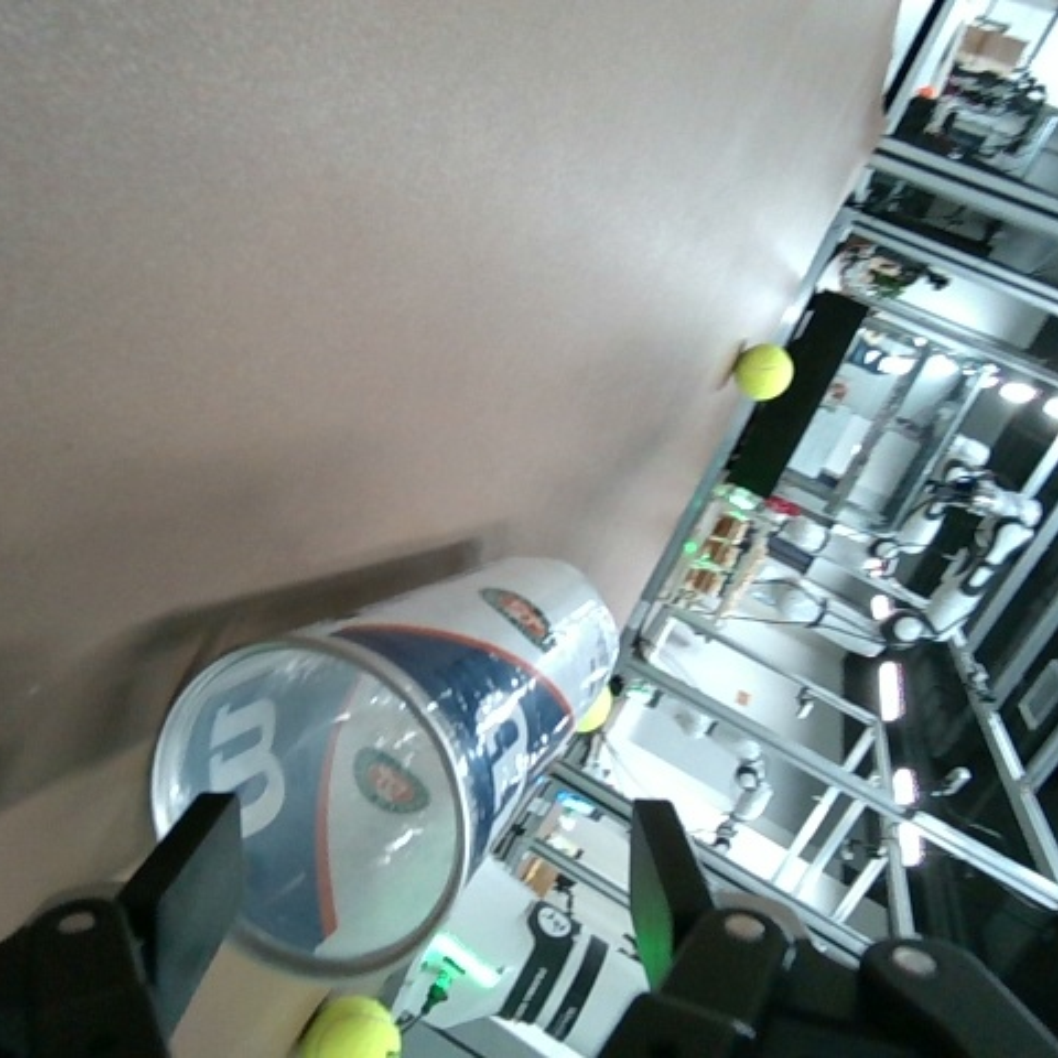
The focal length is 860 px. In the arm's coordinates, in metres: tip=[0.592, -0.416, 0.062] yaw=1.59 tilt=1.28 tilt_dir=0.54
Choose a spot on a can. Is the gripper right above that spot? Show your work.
Can: at (382, 739)
Where the gripper would land: (163, 688)
Error right in the image ≈ 0.020 m
Error up in the image ≈ -0.035 m
Image right, in the arm's axes = (cos(yaw), sin(yaw)) = (cos(1.59), sin(1.59)) = (-0.019, 1.000)
Image up, in the arm's axes = (-sin(yaw), cos(yaw)) = (-1.000, -0.019)
Move = error right · image right + error up · image up = 0.020 · (-0.019, 1.000) + (-0.035) · (-1.000, -0.019) = (0.035, 0.021) m
Goal = tip + move = (0.592, -0.416) + (0.035, 0.021) = (0.627, -0.395) m
Distance to move = √(0.035² + 0.021²) = 0.041 m
Lined up (within 0.02 m)? 0.041 ≥ 0.02, so no
